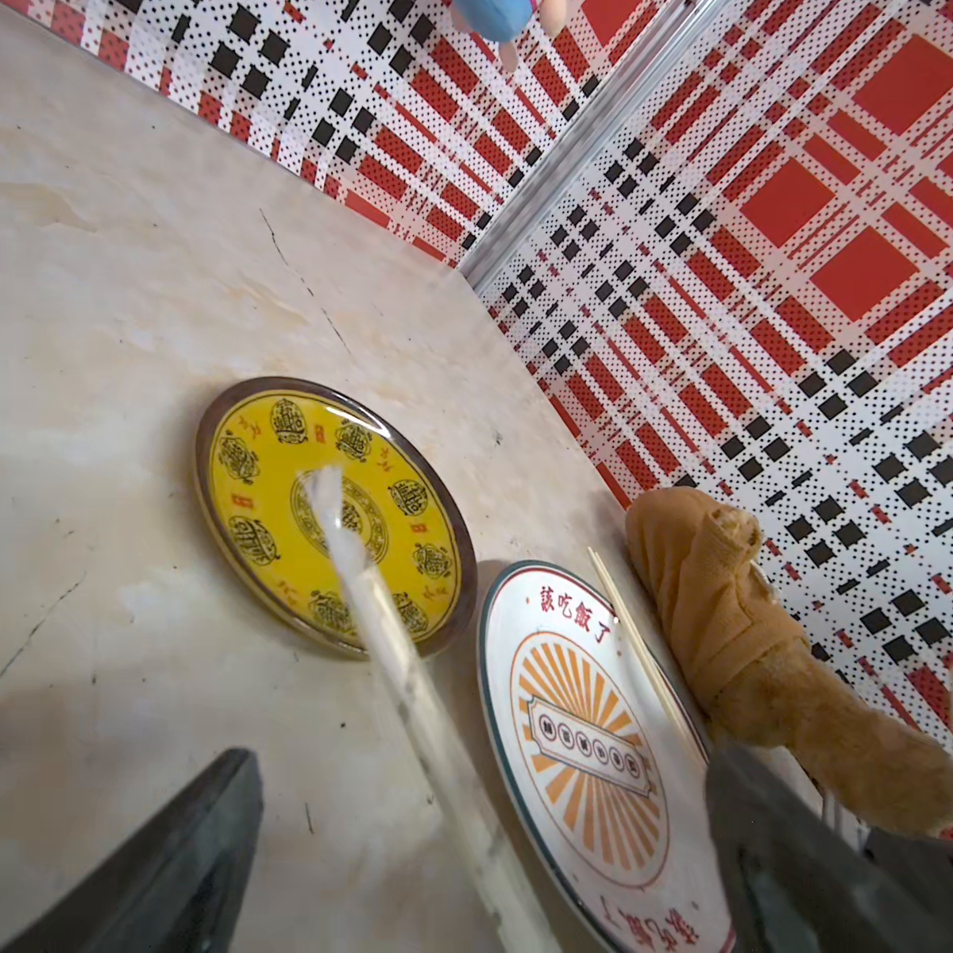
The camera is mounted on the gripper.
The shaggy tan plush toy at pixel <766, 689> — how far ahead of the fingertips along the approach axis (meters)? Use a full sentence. Measured along the approach axis, the fingertips are short of the shaggy tan plush toy at pixel <766, 689> by 0.216 meters.
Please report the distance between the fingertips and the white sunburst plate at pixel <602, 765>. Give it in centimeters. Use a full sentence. The white sunburst plate at pixel <602, 765> sits 22.5 centimeters from the gripper's fingertips.
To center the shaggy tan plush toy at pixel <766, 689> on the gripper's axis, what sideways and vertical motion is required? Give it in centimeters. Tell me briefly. It's 20.6 centimeters right and 21.8 centimeters down.
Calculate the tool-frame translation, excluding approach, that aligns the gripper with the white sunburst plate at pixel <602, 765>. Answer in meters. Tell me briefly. Go 0.065 meters right and 0.174 meters down.
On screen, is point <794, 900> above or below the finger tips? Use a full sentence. In the picture, point <794, 900> is below the finger tips.
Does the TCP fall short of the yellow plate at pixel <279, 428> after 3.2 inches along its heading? Yes.
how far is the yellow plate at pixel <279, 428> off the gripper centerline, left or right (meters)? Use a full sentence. With respect to the gripper tips, the lateral displacement of the yellow plate at pixel <279, 428> is 0.101 meters left.
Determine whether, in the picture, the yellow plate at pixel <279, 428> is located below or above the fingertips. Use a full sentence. The yellow plate at pixel <279, 428> appears above the fingertips in the picture.
